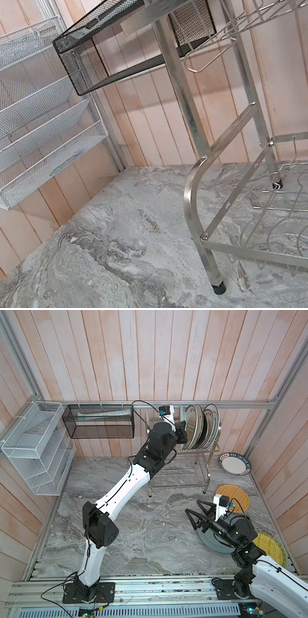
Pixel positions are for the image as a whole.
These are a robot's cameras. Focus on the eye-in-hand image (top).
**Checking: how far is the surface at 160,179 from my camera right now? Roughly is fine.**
I'd say 80 centimetres.

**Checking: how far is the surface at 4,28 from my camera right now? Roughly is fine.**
I'd say 79 centimetres.

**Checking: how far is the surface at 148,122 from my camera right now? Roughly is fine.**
I'd say 87 centimetres.

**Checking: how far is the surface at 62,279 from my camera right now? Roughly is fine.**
I'd say 58 centimetres.

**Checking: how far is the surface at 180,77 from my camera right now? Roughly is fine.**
I'd say 37 centimetres.

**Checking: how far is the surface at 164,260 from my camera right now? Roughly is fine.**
I'd say 51 centimetres.

